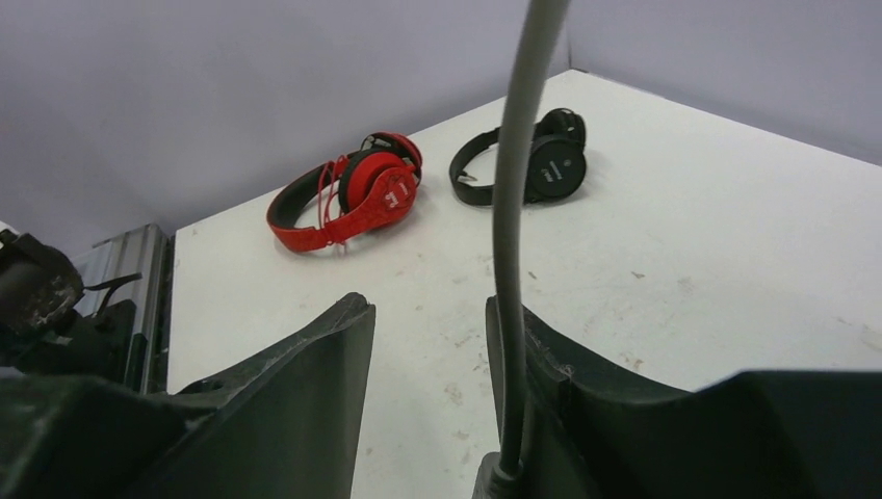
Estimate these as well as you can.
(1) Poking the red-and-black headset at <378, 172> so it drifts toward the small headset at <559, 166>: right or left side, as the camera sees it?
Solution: Left.
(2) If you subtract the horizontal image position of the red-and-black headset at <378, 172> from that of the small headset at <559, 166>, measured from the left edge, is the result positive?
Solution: Yes.
